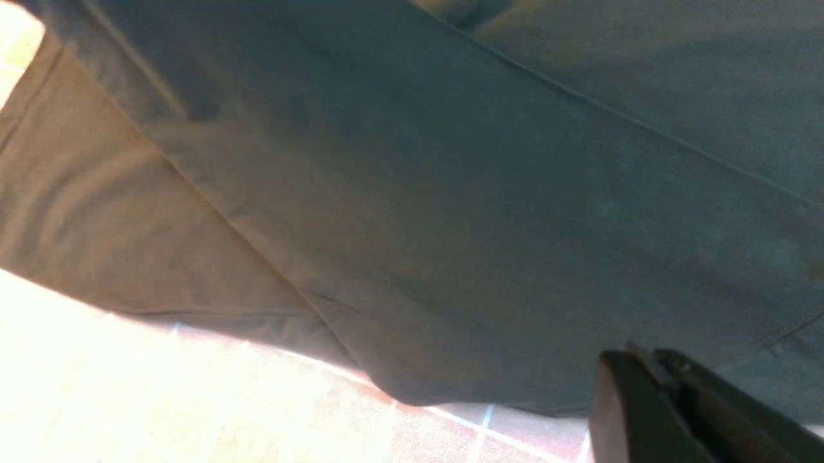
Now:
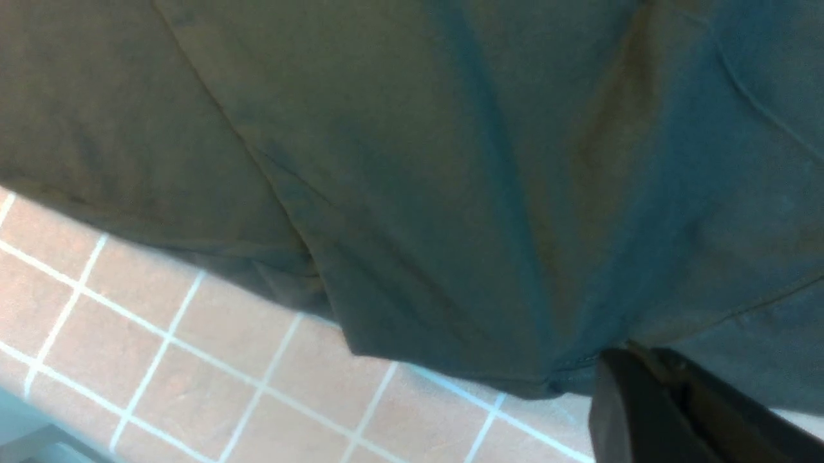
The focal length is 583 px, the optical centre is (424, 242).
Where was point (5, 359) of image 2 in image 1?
out of view
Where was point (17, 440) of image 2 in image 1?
out of view
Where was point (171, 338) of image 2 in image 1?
out of view
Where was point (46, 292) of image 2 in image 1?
out of view
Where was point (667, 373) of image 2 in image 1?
on the gripper
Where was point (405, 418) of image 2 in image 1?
out of view
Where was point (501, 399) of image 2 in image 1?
out of view
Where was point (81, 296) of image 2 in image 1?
out of view
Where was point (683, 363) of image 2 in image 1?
on the gripper
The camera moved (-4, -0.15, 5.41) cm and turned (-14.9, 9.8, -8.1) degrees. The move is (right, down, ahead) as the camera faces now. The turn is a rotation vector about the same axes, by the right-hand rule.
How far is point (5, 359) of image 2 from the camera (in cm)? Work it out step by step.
Match in image 1: out of view, so can't triangulate
Estimated depth ~ 27.1 cm
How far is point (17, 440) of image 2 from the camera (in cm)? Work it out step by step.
Match in image 1: out of view, so can't triangulate
Estimated depth ~ 26.7 cm
